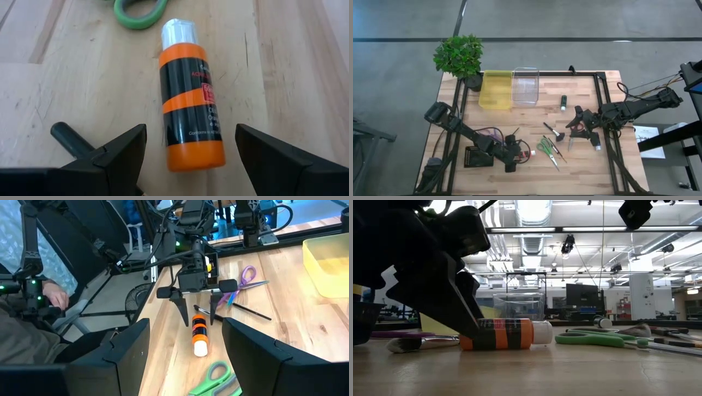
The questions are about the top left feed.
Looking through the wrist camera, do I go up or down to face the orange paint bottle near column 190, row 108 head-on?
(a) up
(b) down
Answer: a
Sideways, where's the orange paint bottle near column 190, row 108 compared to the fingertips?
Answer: 0.2 centimetres left
